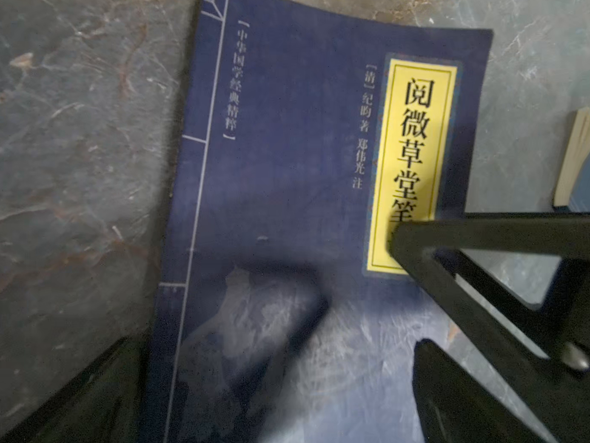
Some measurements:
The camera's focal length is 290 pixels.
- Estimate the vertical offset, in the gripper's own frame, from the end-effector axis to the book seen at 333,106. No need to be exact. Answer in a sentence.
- The gripper's vertical error to the book seen at 333,106, expressed in its own frame, is 6 cm up.
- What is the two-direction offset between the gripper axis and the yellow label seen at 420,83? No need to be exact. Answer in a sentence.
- Aligning the claw with the yellow label seen at 420,83 in the gripper's own frame takes 7 cm to the right and 7 cm up.
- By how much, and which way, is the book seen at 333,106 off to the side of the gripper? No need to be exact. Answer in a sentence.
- Centering the tool tip on the book seen at 333,106 calls for a sideways translation of 3 cm to the right.
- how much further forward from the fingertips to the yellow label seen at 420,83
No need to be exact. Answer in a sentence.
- The along-axis distance from the fingertips to the yellow label seen at 420,83 works out to 8 cm.
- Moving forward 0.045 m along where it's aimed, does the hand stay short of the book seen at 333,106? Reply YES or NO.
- YES
